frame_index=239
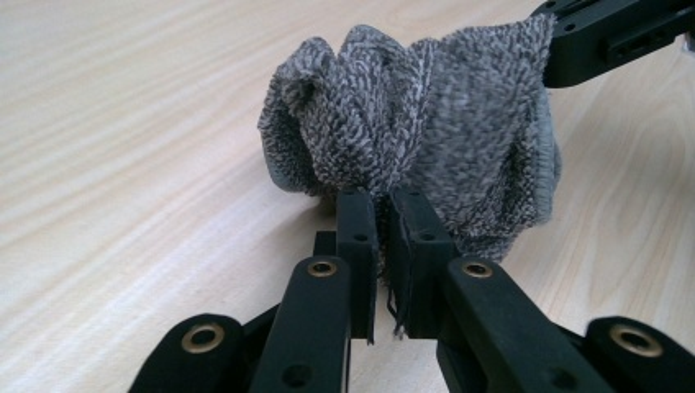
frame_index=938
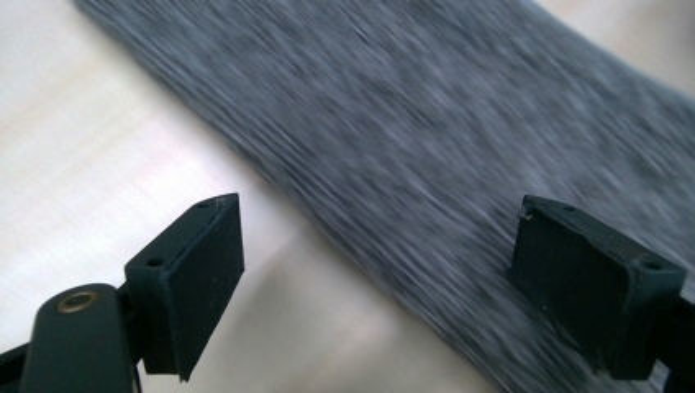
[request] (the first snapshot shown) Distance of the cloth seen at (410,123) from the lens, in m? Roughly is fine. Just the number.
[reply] 0.12
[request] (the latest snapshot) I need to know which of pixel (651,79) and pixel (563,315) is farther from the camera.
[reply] pixel (651,79)
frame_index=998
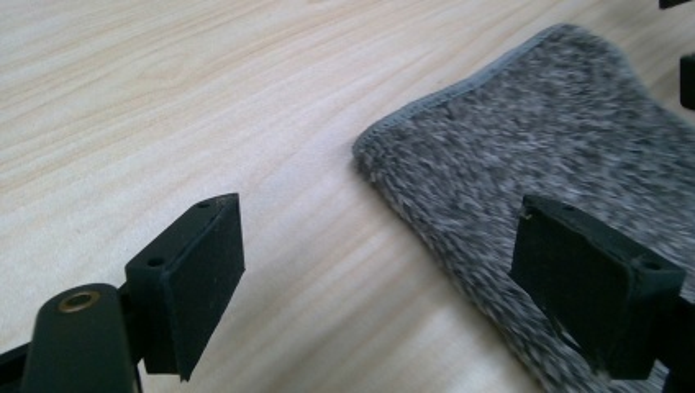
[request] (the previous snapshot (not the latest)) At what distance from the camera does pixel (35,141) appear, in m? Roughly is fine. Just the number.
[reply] 0.13
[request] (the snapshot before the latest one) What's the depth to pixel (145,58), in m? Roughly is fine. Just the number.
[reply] 0.14
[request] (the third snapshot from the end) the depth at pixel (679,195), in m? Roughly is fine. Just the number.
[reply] 0.20
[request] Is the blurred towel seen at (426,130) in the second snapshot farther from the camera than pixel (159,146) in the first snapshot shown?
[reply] No.
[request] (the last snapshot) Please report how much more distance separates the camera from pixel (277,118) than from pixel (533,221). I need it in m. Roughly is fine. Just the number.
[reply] 0.06
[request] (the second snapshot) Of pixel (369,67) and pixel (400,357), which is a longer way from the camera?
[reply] pixel (369,67)
